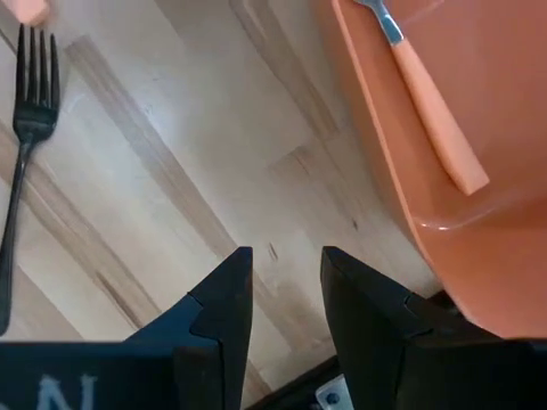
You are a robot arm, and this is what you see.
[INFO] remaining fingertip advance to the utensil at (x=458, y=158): 143 millimetres
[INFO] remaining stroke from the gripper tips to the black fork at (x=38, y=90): 138 millimetres
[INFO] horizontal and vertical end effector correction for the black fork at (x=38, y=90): left 146 millimetres, up 41 millimetres
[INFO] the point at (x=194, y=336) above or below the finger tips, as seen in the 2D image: below
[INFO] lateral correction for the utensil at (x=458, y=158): right
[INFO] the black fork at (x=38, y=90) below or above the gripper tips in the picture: above
